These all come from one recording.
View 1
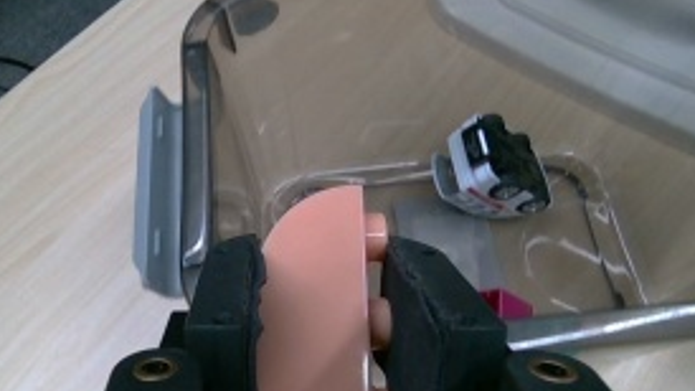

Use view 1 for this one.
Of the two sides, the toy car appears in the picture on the right.
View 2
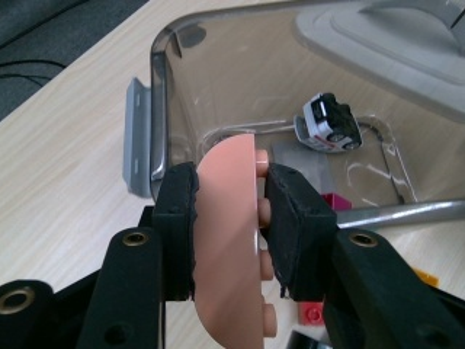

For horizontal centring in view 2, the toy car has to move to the left.
